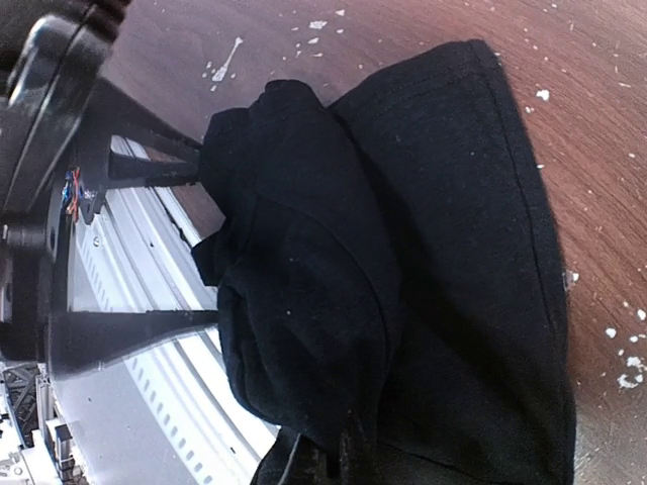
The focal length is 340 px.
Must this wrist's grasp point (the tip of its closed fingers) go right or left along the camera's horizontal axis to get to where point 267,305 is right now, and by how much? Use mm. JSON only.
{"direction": "left", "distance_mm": 20}

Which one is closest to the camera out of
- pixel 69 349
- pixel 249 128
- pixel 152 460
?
pixel 69 349

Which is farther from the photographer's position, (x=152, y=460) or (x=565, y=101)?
(x=152, y=460)

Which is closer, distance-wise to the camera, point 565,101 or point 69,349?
point 69,349

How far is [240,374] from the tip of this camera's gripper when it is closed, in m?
0.03

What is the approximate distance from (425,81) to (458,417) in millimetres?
120

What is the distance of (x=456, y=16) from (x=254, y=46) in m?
0.12

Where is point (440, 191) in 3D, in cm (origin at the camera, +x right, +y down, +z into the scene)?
(3.8, -1.7, 11.2)

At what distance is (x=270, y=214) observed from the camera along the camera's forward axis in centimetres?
12.5

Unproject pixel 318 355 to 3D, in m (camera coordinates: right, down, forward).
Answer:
(-0.003, 0.032, 0.093)

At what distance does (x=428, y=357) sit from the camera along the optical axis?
111mm

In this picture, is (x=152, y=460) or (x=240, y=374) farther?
(x=152, y=460)

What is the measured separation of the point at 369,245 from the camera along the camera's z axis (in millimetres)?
104

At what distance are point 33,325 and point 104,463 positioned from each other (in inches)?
15.43

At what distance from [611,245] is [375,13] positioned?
138 millimetres

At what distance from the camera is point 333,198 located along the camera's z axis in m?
0.11

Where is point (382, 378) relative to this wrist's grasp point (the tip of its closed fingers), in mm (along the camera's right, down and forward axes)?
(14, -14, 4)

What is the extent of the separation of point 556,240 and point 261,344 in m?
0.10

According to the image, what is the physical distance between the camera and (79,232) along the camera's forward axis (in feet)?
1.01

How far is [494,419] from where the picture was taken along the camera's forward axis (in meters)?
0.09

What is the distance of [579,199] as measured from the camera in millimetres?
96

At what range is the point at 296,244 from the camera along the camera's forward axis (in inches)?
4.37

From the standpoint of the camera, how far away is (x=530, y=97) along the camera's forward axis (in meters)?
0.10

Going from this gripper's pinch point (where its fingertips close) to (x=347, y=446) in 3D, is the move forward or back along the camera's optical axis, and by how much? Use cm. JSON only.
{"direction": "back", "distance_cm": 2.1}

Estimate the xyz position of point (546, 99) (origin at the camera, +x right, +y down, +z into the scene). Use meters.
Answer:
(0.079, -0.051, 0.101)

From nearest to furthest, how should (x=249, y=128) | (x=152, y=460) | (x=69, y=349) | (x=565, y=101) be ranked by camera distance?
(x=69, y=349)
(x=565, y=101)
(x=249, y=128)
(x=152, y=460)

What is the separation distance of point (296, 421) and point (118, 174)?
0.14m
